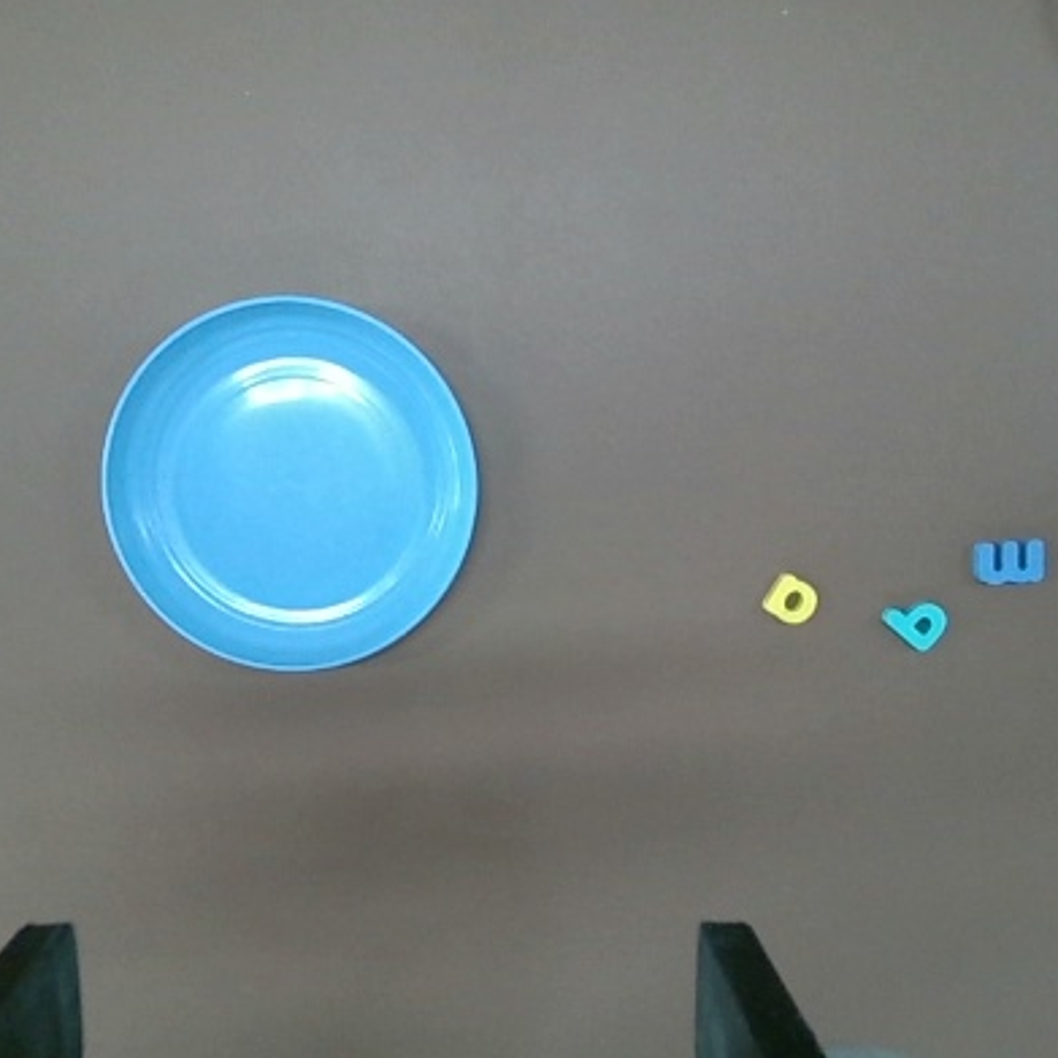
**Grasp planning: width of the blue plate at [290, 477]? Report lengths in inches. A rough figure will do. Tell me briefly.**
Something like 8 in.

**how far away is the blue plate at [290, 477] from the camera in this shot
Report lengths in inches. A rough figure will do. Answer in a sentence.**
The depth is 22 in.

